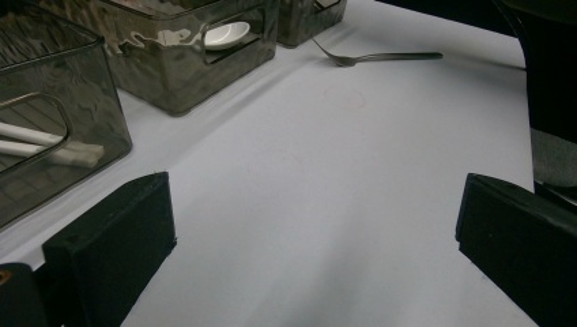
Depth to the fork at (x=374, y=57), please. [cm] 35.2 cm
How far apart, point to point, are pixel (x=270, y=254) and the fork at (x=374, y=57)? [cm] 28.2 cm
Report the depth value at pixel (x=19, y=96). [cm] 13.5 cm
Pixel (x=509, y=115) is less than 40 cm from camera, true? True or false? true
